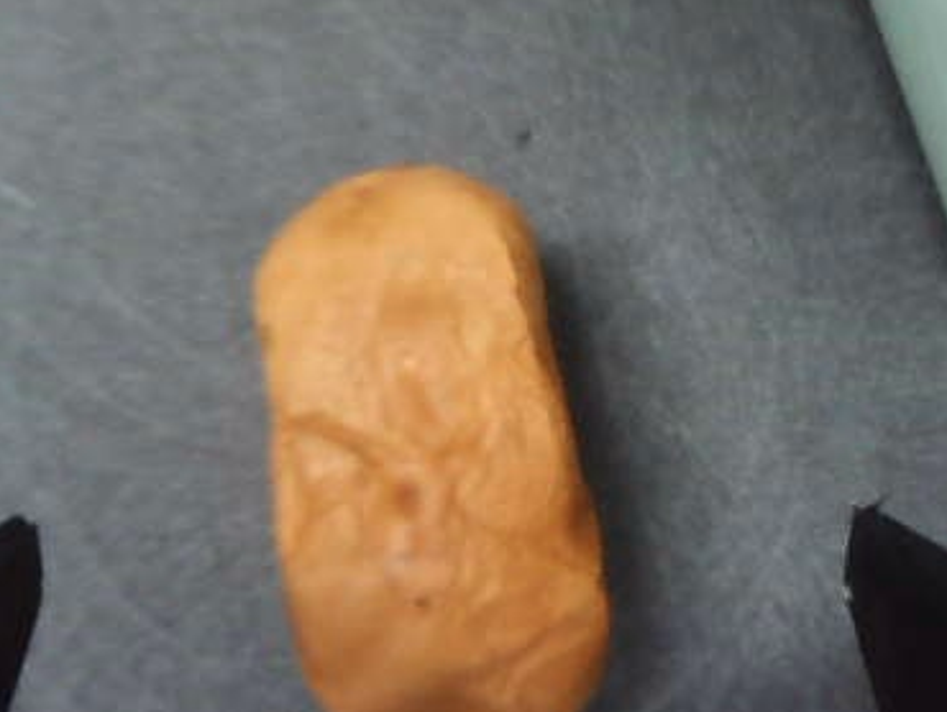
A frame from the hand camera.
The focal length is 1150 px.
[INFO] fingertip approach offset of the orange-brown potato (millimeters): 40
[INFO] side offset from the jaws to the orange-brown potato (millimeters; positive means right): -2
